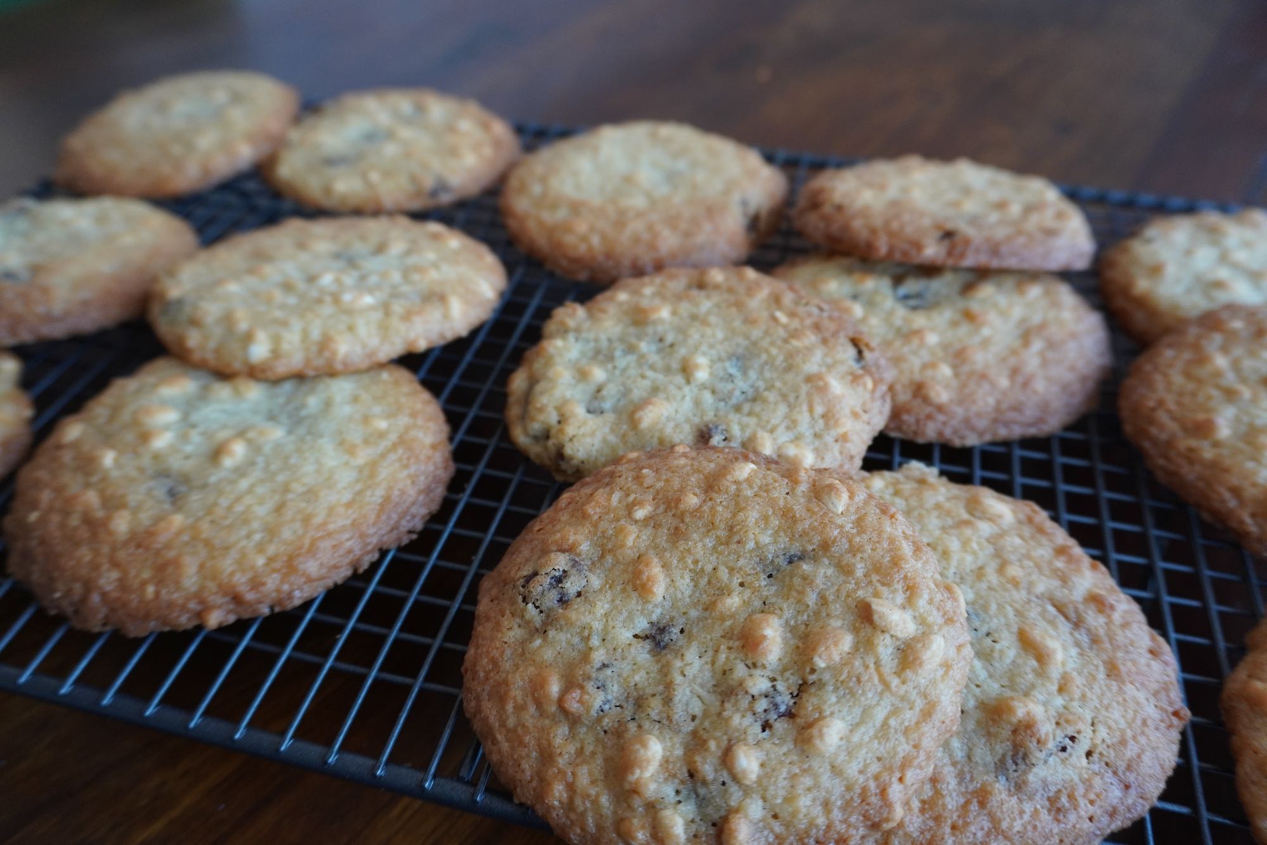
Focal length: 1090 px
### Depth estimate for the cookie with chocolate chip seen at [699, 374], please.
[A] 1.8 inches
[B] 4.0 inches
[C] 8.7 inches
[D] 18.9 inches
C

